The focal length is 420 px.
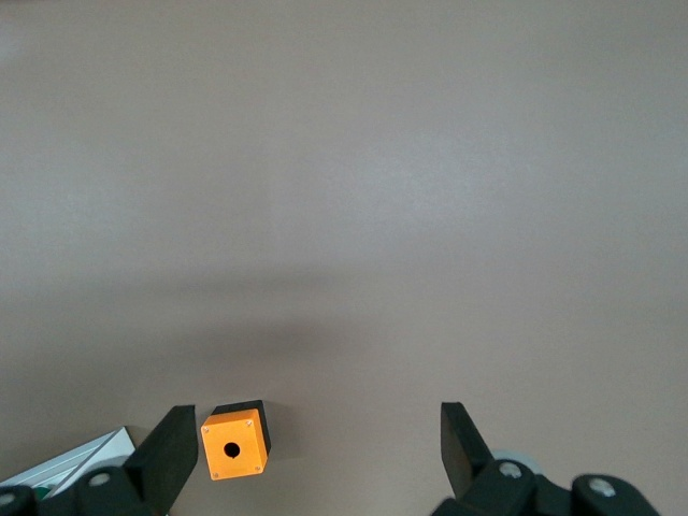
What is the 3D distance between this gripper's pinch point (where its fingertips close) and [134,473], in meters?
0.069

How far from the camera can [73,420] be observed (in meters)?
0.620

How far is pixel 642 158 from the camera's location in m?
0.572

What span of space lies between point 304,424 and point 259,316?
0.573 ft

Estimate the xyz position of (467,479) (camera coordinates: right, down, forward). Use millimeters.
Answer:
(34, 63, 118)

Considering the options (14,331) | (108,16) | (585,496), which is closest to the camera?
(585,496)

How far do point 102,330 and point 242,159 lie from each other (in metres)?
0.325

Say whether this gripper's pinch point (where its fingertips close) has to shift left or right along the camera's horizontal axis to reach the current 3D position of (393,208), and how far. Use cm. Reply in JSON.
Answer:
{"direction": "right", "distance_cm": 7.7}

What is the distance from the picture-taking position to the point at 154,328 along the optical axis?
1.988 feet

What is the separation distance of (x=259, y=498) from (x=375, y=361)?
0.911ft

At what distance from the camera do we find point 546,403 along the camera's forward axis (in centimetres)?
60.7

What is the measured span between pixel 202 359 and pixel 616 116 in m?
0.678

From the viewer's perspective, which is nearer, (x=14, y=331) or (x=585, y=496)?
(x=585, y=496)

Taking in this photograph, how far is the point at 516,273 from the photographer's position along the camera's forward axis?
0.590 meters

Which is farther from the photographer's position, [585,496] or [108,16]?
[108,16]

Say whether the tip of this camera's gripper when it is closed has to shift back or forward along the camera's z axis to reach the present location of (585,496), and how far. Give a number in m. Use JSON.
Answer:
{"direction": "back", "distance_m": 0.071}

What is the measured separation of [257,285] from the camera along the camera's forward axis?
23.56 inches

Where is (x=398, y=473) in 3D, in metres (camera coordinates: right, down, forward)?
(0.078, 0.322, 0.622)

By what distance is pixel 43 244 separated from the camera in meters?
0.597

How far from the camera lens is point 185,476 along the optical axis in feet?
0.454

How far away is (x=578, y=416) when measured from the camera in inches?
23.95

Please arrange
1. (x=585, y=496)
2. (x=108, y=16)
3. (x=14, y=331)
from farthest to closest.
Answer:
(x=14, y=331)
(x=108, y=16)
(x=585, y=496)

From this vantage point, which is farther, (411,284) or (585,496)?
(411,284)

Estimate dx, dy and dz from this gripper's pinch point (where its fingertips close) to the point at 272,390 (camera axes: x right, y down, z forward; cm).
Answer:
(-9.8, 13.3, 44.8)

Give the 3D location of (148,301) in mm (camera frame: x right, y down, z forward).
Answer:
(-288, 61, 603)

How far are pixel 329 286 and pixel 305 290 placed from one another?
3.5 cm

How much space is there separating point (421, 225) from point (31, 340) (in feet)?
1.957
